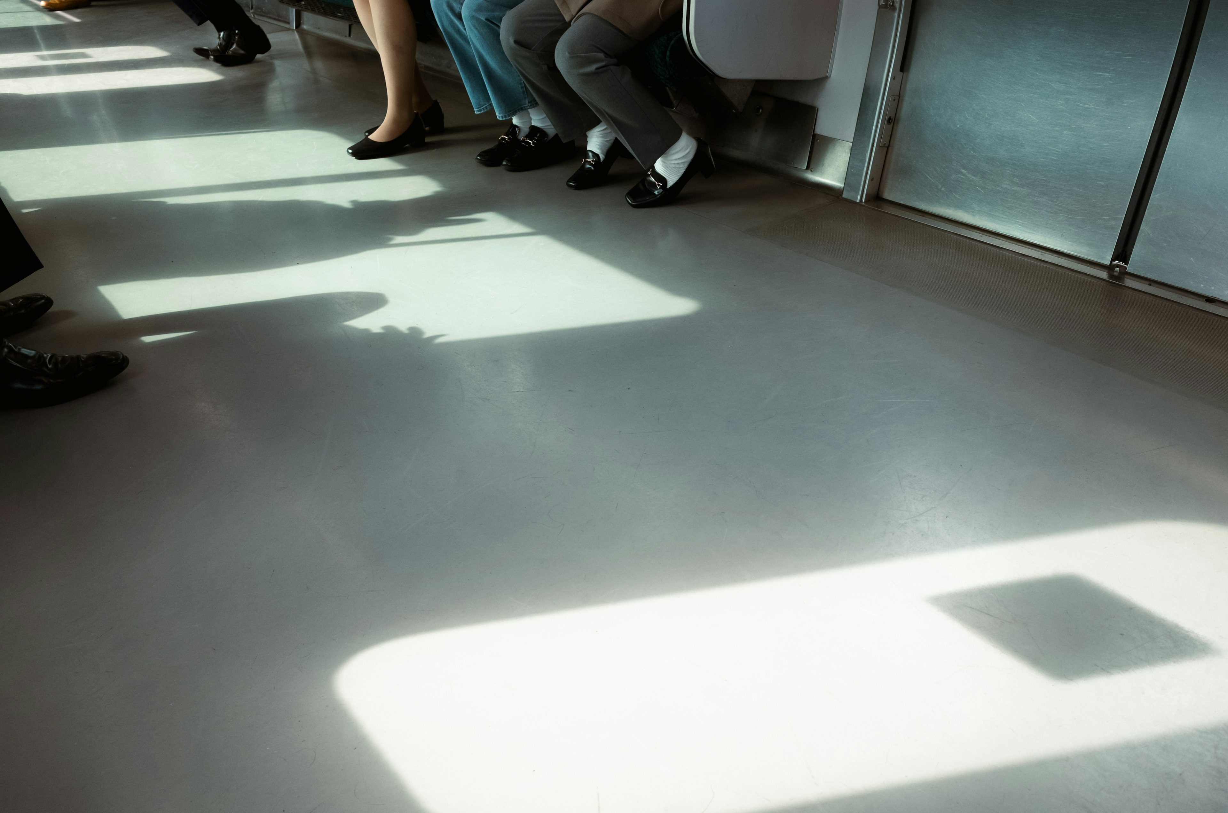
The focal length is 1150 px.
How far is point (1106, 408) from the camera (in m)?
1.917
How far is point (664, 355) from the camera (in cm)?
208.3
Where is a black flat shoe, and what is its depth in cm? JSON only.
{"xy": [662, 189], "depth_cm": 270.2}
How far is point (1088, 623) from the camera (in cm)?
155.6
